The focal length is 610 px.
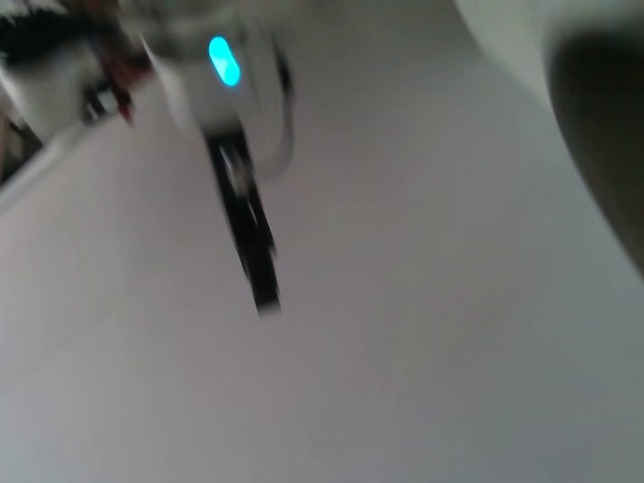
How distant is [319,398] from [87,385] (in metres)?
0.286

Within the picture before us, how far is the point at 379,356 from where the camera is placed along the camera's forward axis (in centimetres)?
58.6

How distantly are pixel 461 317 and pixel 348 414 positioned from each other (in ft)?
0.459

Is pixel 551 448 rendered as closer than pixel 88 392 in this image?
Yes

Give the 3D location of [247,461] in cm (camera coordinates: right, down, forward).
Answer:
(-6.7, 21.4, 60.7)

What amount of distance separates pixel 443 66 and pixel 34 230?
0.554m

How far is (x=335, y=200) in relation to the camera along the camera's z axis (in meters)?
0.652

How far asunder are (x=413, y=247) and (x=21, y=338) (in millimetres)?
499

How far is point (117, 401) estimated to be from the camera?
26.95 inches

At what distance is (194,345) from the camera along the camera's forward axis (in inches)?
26.34

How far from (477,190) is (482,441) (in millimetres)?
231

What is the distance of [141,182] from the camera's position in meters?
0.765

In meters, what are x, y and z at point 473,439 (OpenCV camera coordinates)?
(0.137, 0.169, 0.535)

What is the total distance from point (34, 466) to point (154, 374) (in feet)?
0.583

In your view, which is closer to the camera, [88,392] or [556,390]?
[556,390]

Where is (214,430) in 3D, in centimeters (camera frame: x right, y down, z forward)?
(-10.3, 19.1, 63.1)

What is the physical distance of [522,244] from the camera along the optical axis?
56.5 centimetres

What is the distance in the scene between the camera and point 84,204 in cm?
79.0

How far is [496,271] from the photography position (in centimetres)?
56.7

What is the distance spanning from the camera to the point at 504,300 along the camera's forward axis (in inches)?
21.93
